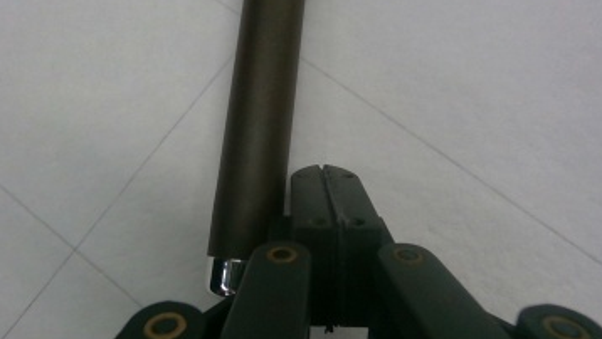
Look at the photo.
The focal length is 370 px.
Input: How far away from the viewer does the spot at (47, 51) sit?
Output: Maybe 12.2 cm.
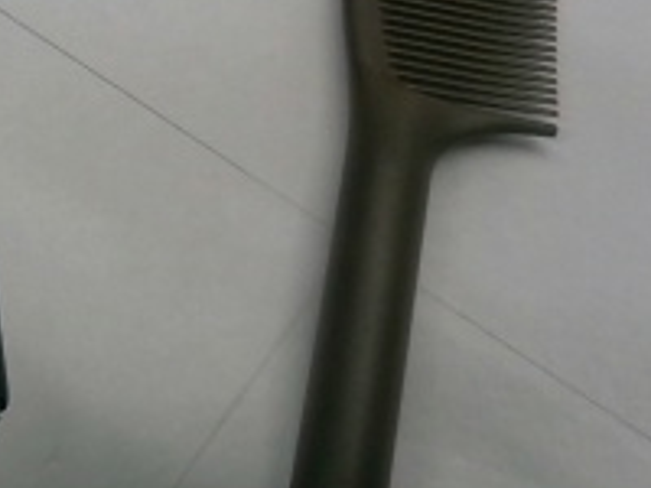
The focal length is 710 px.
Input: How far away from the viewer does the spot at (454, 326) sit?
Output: Maybe 15.5 cm.
